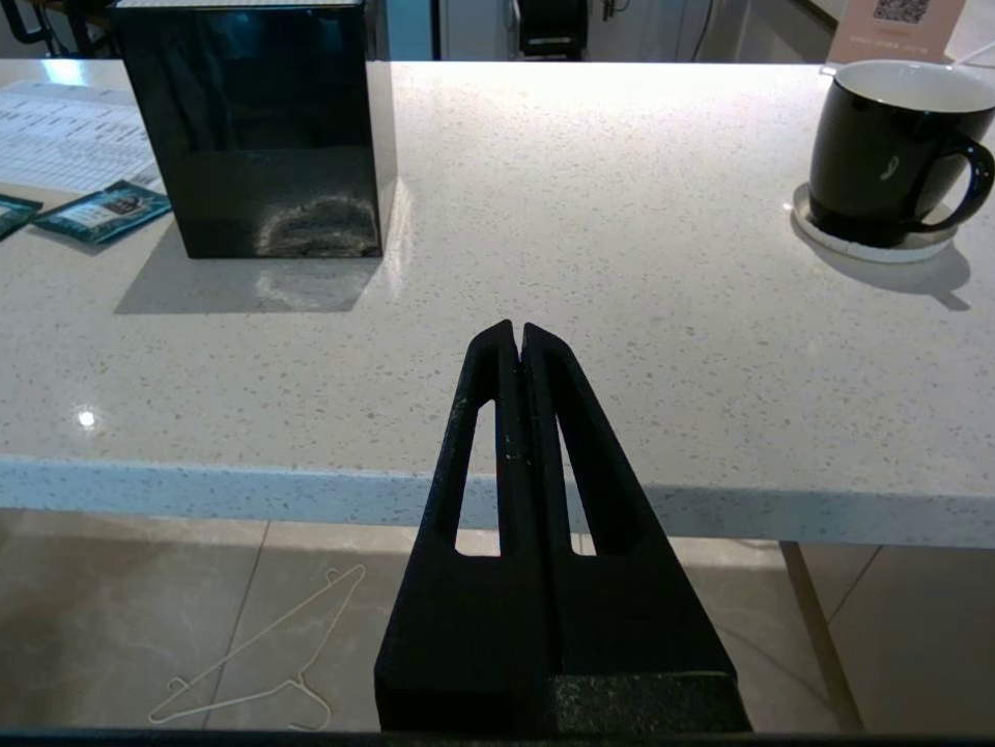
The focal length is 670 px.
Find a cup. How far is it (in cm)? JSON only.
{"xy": [908, 110], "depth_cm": 38.5}
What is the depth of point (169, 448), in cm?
33.7
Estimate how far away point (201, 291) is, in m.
0.433
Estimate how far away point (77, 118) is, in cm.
65.6
